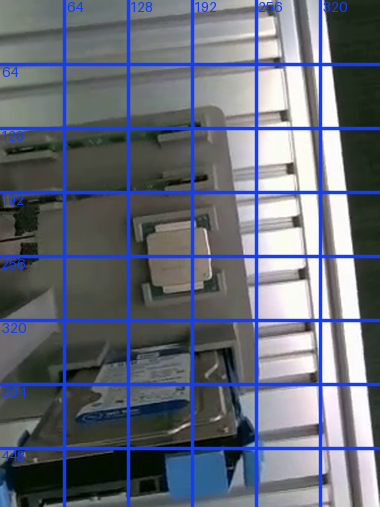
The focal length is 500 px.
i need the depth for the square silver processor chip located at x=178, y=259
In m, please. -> about 0.351 m
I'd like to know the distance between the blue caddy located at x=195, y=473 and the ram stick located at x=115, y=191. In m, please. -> about 0.203 m
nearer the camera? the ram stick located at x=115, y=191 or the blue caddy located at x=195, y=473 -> the blue caddy
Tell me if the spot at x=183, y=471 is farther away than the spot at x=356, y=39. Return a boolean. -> false
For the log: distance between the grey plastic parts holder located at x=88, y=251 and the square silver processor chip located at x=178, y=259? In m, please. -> about 0.068 m
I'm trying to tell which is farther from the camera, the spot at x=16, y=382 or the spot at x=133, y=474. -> the spot at x=16, y=382
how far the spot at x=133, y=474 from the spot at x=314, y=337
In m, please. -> about 0.197 m
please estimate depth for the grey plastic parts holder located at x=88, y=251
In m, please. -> about 0.364 m
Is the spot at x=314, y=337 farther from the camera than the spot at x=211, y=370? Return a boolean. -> true
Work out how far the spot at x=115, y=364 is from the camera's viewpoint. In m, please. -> about 0.339 m
